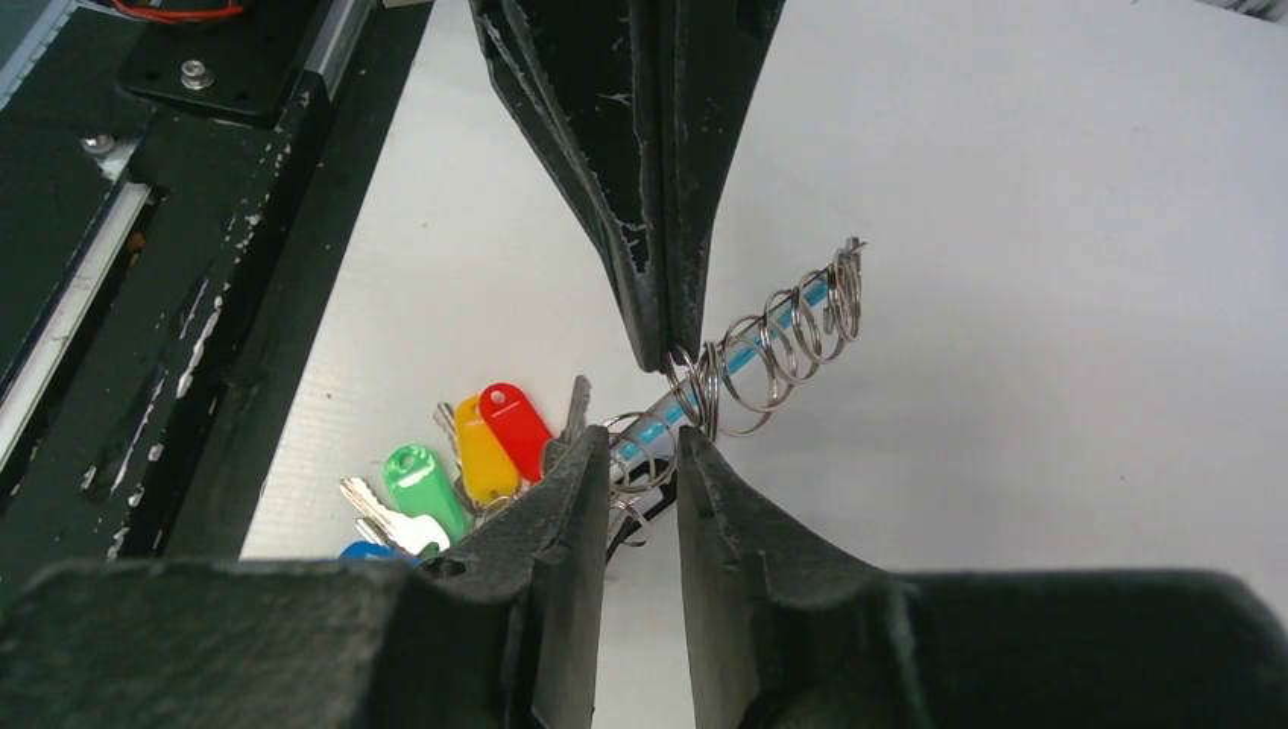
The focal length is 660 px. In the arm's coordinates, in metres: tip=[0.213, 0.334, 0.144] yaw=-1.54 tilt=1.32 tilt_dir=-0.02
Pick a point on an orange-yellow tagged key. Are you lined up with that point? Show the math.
Orange-yellow tagged key: pixel (489, 474)
Spot straight below the gripper: (636, 449)
Offset right in the picture ≈ -0.041 m
Offset up in the picture ≈ 0.024 m (measured parallel to the ground, though from here the point appears below the landing spot)
Picture right, in the arm's axes = (cos(yaw), sin(yaw)) = (cos(-1.54), sin(-1.54)) = (0.031, -1.000)
Picture up, in the arm's axes = (-sin(yaw), cos(yaw)) = (1.000, 0.031)
Move = offset right × picture right + offset up × picture up = -0.041 × (0.031, -1.000) + 0.024 × (1.000, 0.031) = (0.023, 0.042) m
Target = tip + move = (0.213, 0.334) + (0.023, 0.042) = (0.236, 0.376) m
Length of the move = √(0.023² + 0.042²) = 0.048 m
Lined up (within 0.02 m)? 0.048 ≥ 0.02, so no
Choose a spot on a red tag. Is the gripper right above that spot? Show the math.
Red tag: pixel (508, 410)
Spot straight below the gripper: (636, 449)
Offset right in the picture ≈ -0.036 m
Offset up in the picture ≈ 0.052 m
Picture right, in the arm's axes = (cos(yaw), sin(yaw)) = (cos(-1.54), sin(-1.54)) = (0.031, -1.000)
Picture up, in the arm's axes = (-sin(yaw), cos(yaw)) = (1.000, 0.031)
Move = offset right × picture right + offset up × picture up = -0.036 × (0.031, -1.000) + 0.052 × (1.000, 0.031) = (0.051, 0.038) m
Target = tip + move = (0.213, 0.334) + (0.051, 0.038) = (0.264, 0.372) m
Length of the move = √(0.051² + 0.038²) = 0.064 m
Lined up (within 0.02 m)? 0.064 ≥ 0.02, so no
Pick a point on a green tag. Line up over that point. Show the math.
Green tag: pixel (418, 485)
Spot straight below the gripper: (636, 449)
Offset right in the picture ≈ -0.069 m
Offset up in the picture ≈ 0.019 m (measured parallel to the ground, though from here the point appears below the landing spot)
Picture right, in the arm's axes = (cos(yaw), sin(yaw)) = (cos(-1.54), sin(-1.54)) = (0.031, -1.000)
Picture up, in the arm's axes = (-sin(yaw), cos(yaw)) = (1.000, 0.031)
Move = offset right × picture right + offset up × picture up = -0.069 × (0.031, -1.000) + 0.019 × (1.000, 0.031) = (0.017, 0.070) m
Target = tip + move = (0.213, 0.334) + (0.017, 0.070) = (0.230, 0.404) m
Length of the move = √(0.017² + 0.070²) = 0.072 m
Already lined up (within 0.02 m)? 0.072 ≥ 0.02, so no
